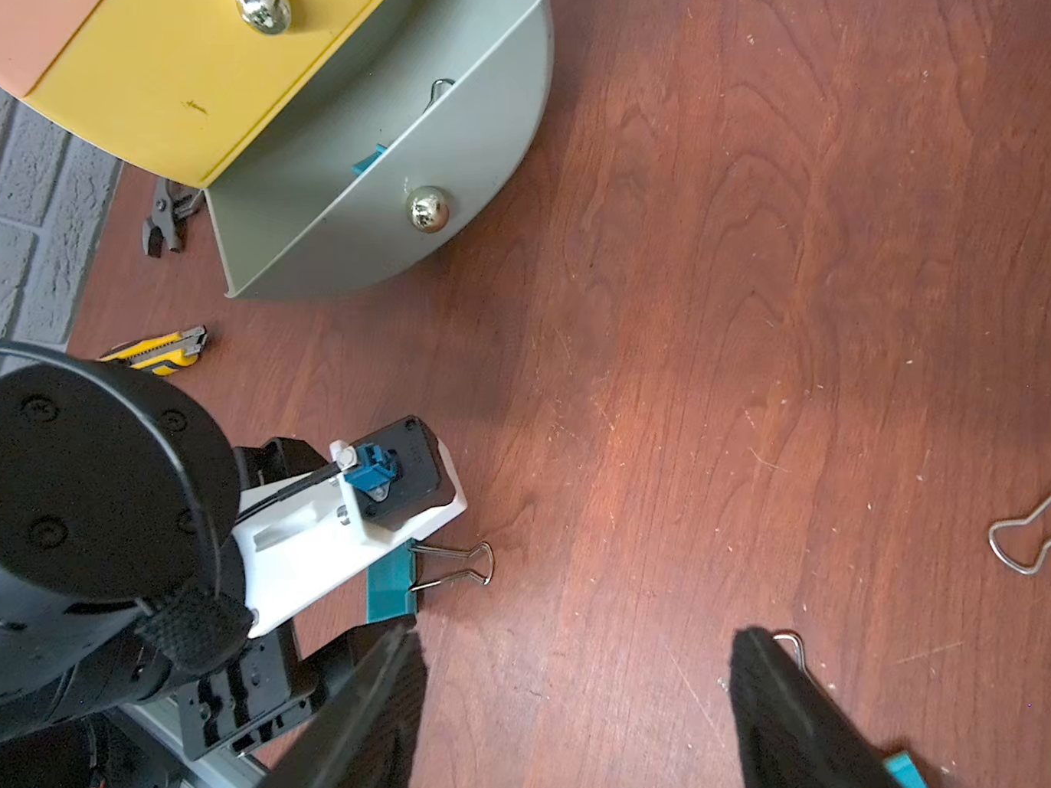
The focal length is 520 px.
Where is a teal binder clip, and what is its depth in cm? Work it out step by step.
Position in the image: (396, 585)
Edges: (366, 595), (490, 546)
Span in the image = √((490 - 366)² + (595 - 546)²) = 133 px
Actual span ≈ 7.6 cm
Distance = focal length × actual span / span in the image = 520 × 7.6 / 133 = 29.7 cm
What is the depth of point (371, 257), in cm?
29.7
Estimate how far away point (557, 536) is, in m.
0.283
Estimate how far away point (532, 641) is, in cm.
27.8
